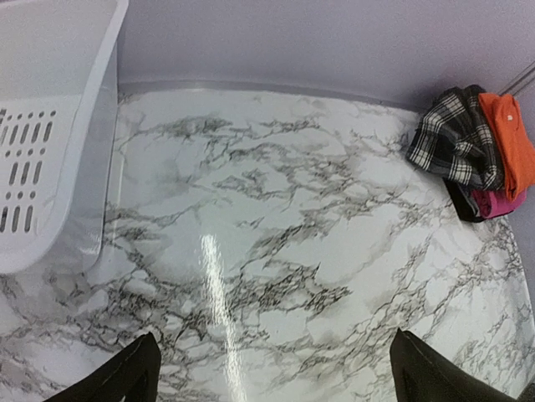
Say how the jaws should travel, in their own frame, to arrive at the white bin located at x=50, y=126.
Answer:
Left by 286 millimeters, up by 67 millimeters and forward by 228 millimeters.
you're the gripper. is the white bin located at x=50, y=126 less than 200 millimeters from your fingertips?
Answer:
No.
